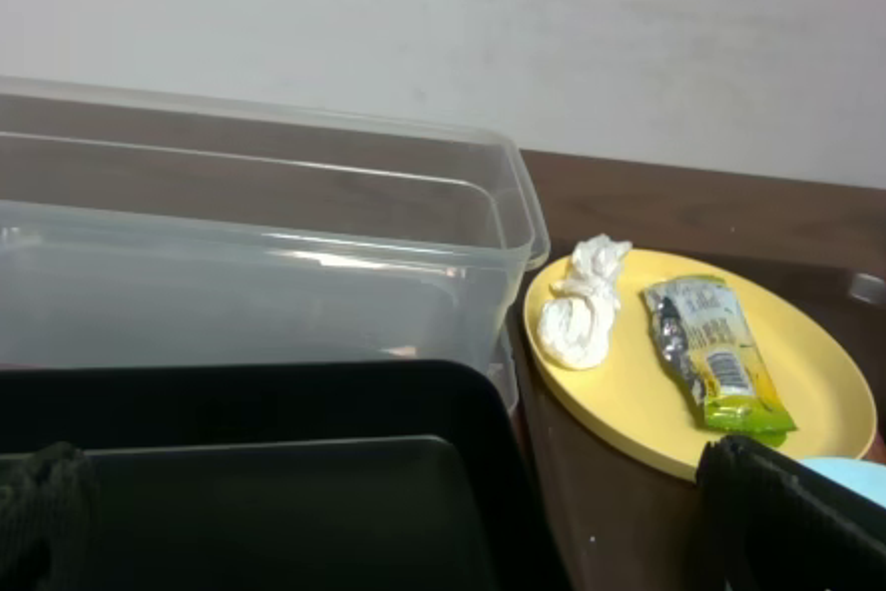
The white tissue — how wide is it in reality? Roughly is fine. Answer: 3 cm
Give me the range from the camera to the plate located at (621,396). Roughly is fine. Answer: 34 cm
Calculate the distance from the plate located at (621,396) to the white tissue located at (577,316). Roughly is fine. Answer: 5 cm
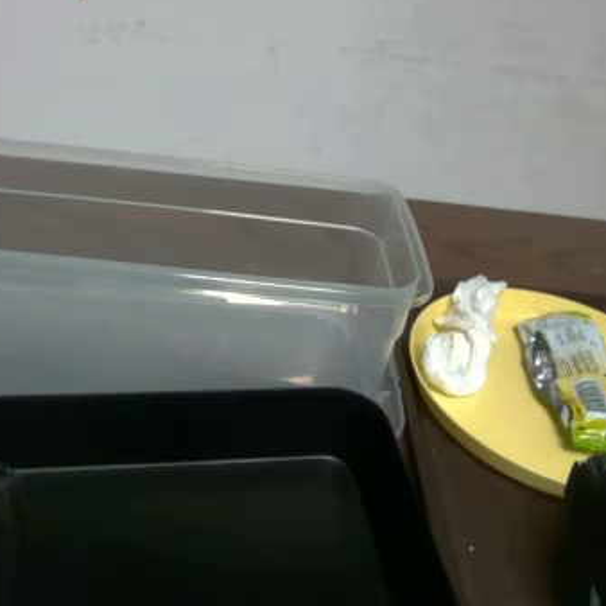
Give me the range from the camera to the white tissue. Roughly is fine. Answer: 36 cm
Calculate the distance from the white tissue located at (458,348) to the plate located at (497,420). Roughly is fine. Answer: 5 cm
